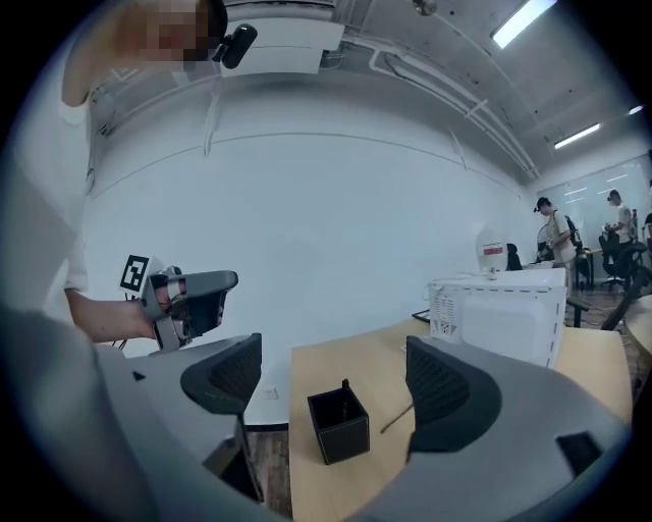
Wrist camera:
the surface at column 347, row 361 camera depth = 0.53 metres
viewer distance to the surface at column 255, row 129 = 0.86 metres
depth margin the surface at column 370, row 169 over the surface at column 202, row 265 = 0.26 metres
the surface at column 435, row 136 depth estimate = 1.25 metres
